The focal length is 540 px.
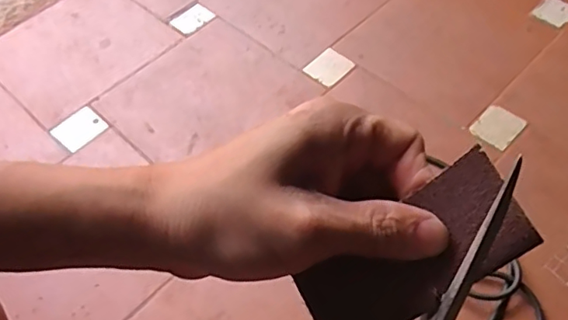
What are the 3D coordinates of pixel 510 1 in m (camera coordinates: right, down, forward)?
(0.442, -0.308, 1.023)

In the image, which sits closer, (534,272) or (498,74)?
(534,272)

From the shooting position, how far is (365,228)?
0.210m

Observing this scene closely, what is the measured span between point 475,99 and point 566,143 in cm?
16.0

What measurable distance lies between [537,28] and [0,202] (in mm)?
985

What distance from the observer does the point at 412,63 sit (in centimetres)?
96.3

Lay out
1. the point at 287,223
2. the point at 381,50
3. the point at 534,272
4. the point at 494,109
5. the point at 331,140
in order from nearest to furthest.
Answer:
the point at 287,223 < the point at 331,140 < the point at 534,272 < the point at 494,109 < the point at 381,50

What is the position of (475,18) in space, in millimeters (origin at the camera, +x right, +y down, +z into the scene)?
(366, -272, 1012)

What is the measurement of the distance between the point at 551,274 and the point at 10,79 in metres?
0.972

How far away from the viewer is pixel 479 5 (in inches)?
40.63

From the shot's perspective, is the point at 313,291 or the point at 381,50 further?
the point at 381,50

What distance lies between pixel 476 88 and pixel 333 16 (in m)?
0.316

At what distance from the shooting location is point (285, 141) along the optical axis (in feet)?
0.703

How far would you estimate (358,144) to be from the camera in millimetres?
227

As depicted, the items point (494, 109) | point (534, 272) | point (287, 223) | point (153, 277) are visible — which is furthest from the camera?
point (494, 109)

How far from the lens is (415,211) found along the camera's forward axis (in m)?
0.220

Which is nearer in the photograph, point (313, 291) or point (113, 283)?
point (313, 291)

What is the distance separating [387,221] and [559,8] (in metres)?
0.959

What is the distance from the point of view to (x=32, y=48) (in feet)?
3.562

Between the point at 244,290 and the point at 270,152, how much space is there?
1.848 ft

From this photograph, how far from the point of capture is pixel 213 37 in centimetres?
106.5

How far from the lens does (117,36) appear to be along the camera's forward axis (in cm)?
108.5

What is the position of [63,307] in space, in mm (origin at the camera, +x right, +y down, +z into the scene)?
(-304, 205, 777)
